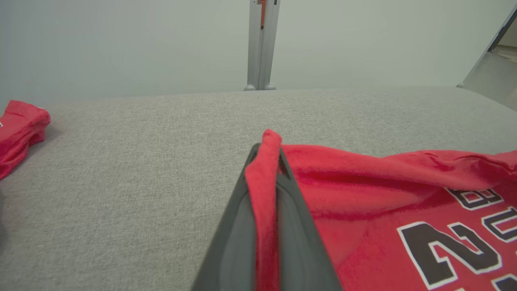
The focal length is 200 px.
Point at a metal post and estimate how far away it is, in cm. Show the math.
Pixel: (261, 44)
Opposite edges: (248, 44), (274, 46)
Size in the image = sqrt((274 - 248)^2 + (46 - 44)^2) = 26 px
Real size ≈ 7.8 cm
Distance = focal length * real size / size in the image = 200 * 7.8 / 26 = 60.0 cm
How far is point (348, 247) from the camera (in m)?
0.141
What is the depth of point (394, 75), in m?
0.750
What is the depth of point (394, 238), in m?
0.150
